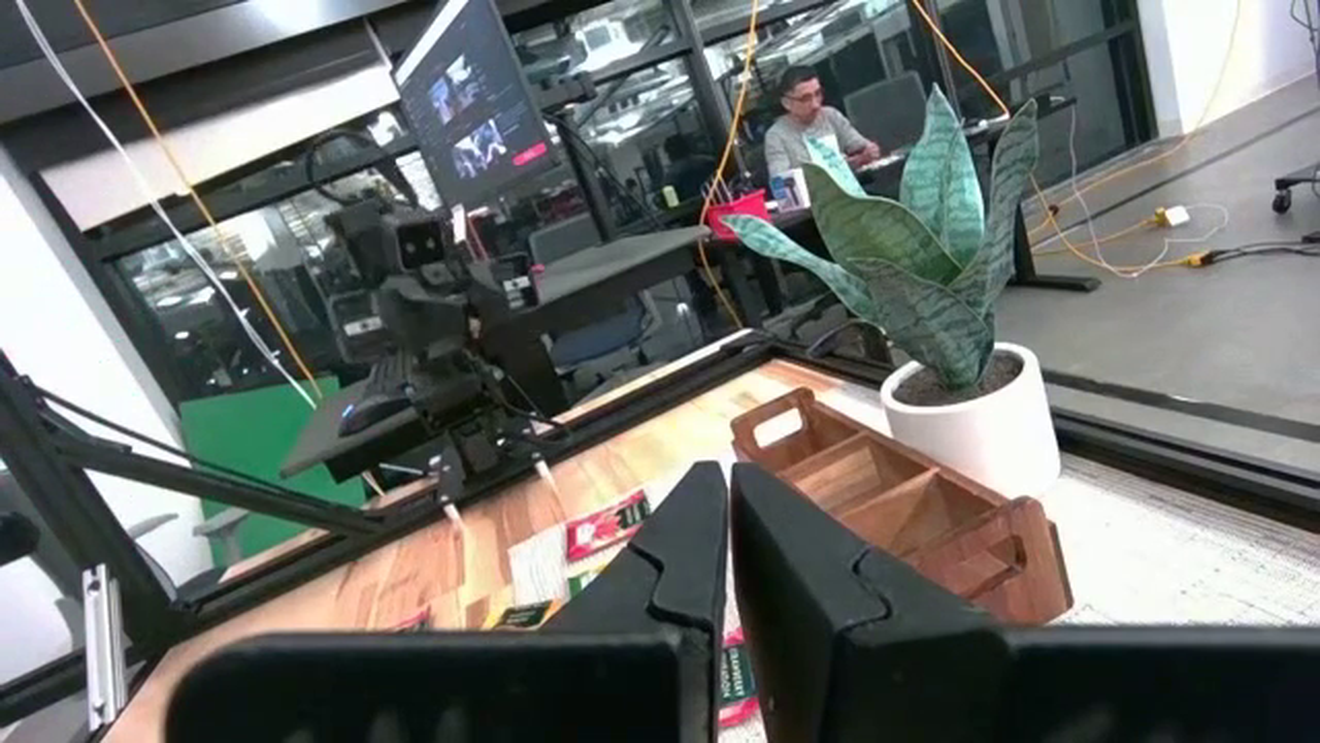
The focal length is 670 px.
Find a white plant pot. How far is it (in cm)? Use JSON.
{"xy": [986, 434], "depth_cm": 36.7}
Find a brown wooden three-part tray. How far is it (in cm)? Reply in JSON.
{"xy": [974, 537], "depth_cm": 29.1}
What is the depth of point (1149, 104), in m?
4.470
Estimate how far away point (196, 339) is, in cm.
337.9
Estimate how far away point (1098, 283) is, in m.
2.944
